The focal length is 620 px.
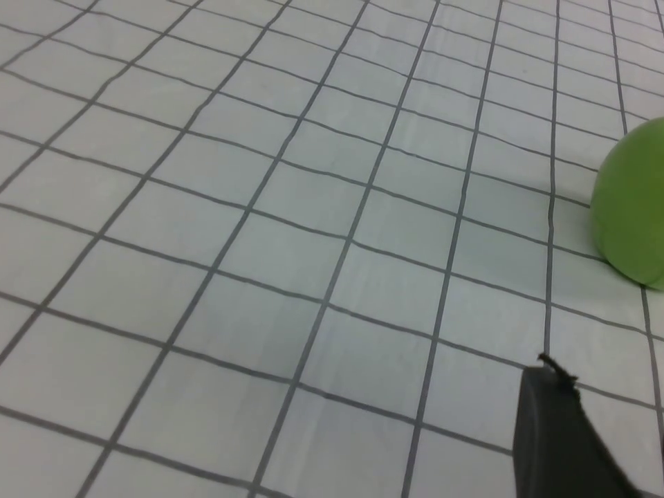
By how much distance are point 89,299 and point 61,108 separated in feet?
0.399

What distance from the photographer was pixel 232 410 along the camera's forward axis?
222 millimetres

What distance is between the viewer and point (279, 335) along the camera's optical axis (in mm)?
246

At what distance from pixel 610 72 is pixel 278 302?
13.18 inches

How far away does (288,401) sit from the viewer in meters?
0.227

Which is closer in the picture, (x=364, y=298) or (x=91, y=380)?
(x=91, y=380)

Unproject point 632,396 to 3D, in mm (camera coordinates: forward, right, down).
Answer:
(252, 125, 61)

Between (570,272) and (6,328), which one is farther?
(570,272)

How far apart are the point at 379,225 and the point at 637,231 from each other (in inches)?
4.62

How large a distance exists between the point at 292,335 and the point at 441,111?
0.191m

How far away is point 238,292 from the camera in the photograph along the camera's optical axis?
0.257m

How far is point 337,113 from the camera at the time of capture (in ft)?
1.165

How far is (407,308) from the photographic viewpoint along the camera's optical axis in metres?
0.265

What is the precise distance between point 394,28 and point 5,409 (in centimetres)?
34.2

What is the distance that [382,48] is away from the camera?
0.415m

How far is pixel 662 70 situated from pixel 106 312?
1.444 feet

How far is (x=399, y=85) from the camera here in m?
0.388

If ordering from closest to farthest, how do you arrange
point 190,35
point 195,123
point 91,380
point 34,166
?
point 91,380
point 34,166
point 195,123
point 190,35

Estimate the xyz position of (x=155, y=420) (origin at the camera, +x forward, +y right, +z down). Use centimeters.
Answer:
(21.5, -5.9, 5.8)

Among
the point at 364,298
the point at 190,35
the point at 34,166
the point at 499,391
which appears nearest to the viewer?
the point at 499,391

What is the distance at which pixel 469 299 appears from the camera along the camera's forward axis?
0.899 feet

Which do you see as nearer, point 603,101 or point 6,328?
point 6,328

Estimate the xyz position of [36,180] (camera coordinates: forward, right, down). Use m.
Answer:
(0.283, -0.128, -0.030)
